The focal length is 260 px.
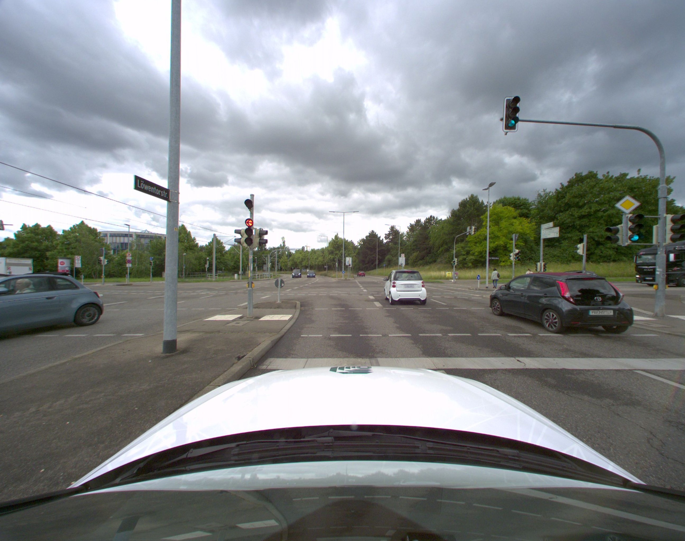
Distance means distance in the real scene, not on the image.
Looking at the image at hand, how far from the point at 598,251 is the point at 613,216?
5627 mm

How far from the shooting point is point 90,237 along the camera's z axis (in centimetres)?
5308

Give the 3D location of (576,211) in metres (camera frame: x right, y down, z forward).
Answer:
(38.63, -9.47, 43.16)

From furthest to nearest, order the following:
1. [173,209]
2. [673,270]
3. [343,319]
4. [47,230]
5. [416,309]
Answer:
[47,230] > [673,270] > [416,309] > [343,319] > [173,209]

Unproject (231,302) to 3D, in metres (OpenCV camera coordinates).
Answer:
(-5.58, 1.60, 12.36)

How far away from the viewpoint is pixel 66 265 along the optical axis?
4478 centimetres

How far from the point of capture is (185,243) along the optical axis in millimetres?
60950

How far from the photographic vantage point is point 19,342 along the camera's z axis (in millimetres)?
5686

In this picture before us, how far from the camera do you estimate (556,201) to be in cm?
4660

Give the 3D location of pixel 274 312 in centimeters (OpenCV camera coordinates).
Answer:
(-253, 152, 897)

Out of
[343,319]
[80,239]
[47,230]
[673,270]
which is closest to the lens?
[343,319]

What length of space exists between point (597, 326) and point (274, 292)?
16253 millimetres

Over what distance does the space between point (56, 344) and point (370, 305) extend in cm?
902

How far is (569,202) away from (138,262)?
79106 mm

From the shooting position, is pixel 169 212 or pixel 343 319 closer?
pixel 169 212

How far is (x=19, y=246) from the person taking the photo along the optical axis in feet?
166

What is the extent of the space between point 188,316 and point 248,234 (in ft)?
11.8

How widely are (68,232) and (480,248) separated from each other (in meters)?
81.2

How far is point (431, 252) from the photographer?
235ft

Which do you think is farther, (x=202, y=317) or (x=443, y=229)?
(x=443, y=229)

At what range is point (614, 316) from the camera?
5599mm

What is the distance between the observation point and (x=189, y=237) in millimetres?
63295

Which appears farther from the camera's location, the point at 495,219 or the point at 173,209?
the point at 495,219
